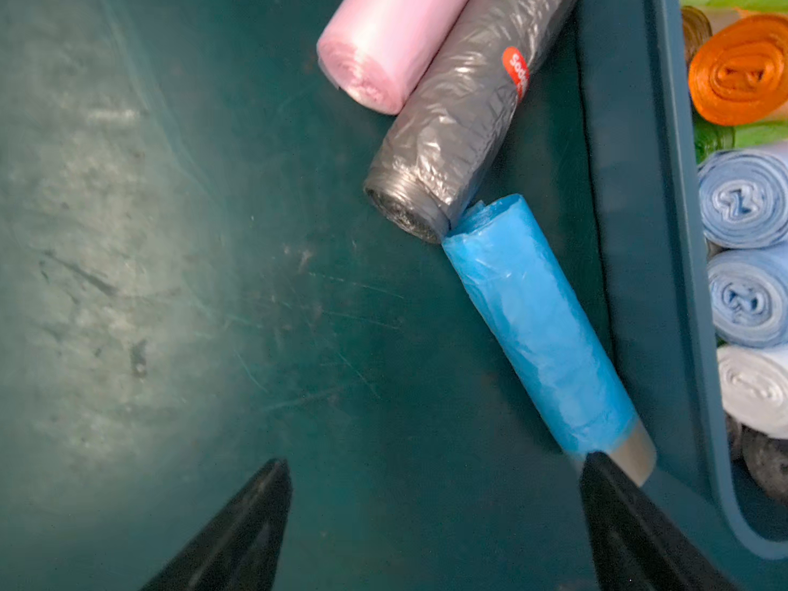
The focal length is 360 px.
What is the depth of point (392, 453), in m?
0.19
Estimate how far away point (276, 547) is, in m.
0.09
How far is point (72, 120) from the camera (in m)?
0.14
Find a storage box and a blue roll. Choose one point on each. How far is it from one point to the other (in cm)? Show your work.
Storage box: at (631, 196), depth ~ 19.0 cm
Blue roll: at (529, 318), depth ~ 16.8 cm
Gap in the image plane ~ 8.3 cm
Depth gap = 19.0 - 16.8 = 2.2 cm
Straight-line distance = sqrt(gap in the image plane**2 + depth gap**2) = sqrt(8.3**2 + 2.2**2) = 8.6 cm
